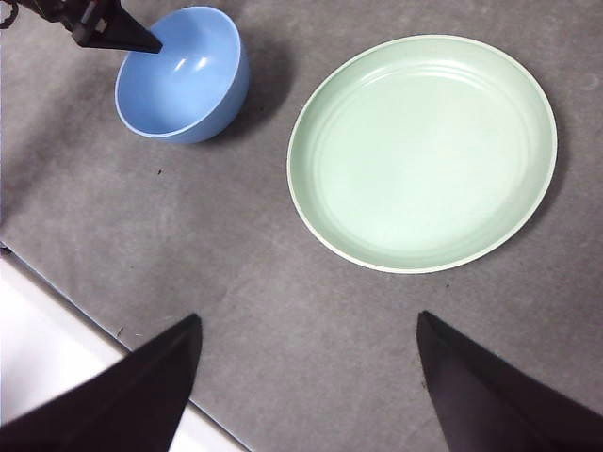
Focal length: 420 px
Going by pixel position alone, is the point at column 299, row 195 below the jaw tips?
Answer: No.
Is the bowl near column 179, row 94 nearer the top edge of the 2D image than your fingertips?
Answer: Yes.
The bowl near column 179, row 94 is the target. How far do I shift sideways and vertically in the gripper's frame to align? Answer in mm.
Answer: The gripper should go 135 millimeters left and 38 millimeters up.
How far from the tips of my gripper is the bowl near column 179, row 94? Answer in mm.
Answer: roughly 385 millimeters
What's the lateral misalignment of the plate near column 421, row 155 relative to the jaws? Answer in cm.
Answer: Should be 9.2 centimeters right.
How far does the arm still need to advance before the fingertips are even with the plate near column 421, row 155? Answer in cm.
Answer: Still 24.0 centimeters.
